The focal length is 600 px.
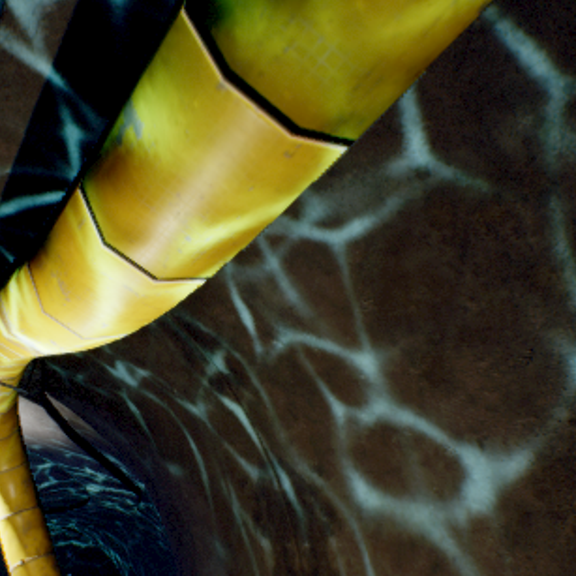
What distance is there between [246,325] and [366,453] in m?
0.85

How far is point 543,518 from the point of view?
7.42 feet

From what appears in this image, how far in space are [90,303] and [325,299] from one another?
1.29 m

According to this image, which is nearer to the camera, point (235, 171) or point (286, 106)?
point (286, 106)

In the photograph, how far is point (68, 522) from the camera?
12.1m

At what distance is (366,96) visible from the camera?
1108 millimetres

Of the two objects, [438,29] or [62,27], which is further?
[62,27]

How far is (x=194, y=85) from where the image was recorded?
1.10 metres

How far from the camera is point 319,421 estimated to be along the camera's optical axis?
3005 millimetres

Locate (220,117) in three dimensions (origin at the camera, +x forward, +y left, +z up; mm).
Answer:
(1103, 127, 287)

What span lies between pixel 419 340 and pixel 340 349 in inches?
15.5

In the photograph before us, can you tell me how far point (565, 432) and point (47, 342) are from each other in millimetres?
1804

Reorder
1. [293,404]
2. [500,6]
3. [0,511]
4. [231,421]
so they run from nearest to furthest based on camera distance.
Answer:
[500,6]
[293,404]
[231,421]
[0,511]

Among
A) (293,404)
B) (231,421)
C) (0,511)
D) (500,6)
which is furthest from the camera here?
(0,511)

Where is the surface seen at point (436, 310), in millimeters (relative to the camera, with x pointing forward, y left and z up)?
(2386, -529, -104)

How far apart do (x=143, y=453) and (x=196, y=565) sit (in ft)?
3.31

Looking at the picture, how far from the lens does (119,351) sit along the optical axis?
3863mm

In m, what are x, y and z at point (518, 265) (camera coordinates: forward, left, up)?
(2.14, -0.72, 0.05)

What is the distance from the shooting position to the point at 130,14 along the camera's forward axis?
1.87m

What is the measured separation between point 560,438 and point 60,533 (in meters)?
15.2

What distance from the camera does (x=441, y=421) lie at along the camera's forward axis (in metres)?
2.52

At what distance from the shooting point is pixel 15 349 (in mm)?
2447

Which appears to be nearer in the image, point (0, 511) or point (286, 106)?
point (286, 106)
